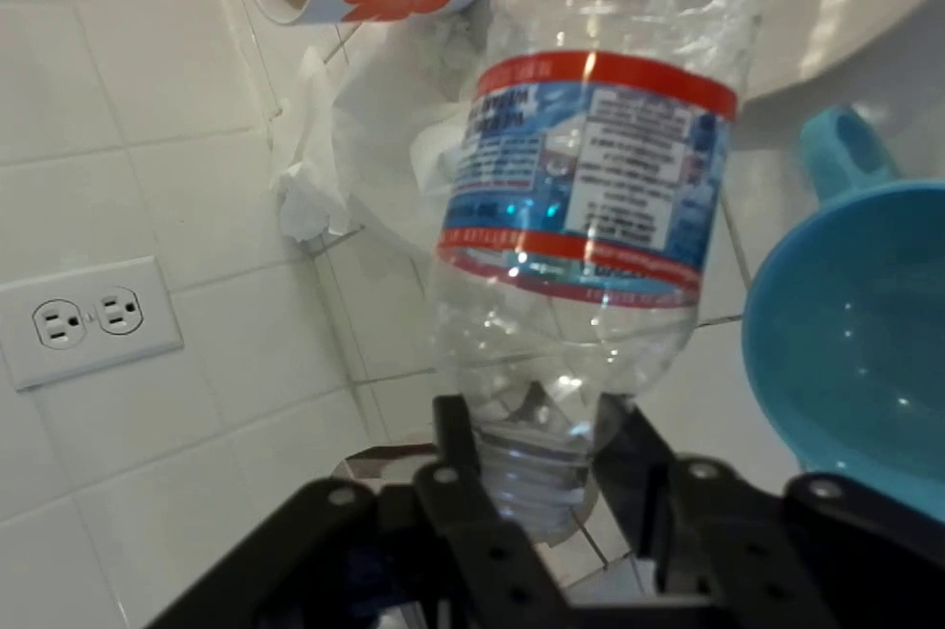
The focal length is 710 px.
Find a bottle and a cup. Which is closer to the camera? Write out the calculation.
Bottle: at (585, 184), depth ≈ 13.6 cm
Cup: at (885, 340), depth ≈ 23.6 cm
Compare the depths: 13.6 < 23.6
Closer: bottle
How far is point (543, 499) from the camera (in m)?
0.15
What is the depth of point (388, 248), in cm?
47.7
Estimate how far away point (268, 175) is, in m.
0.57
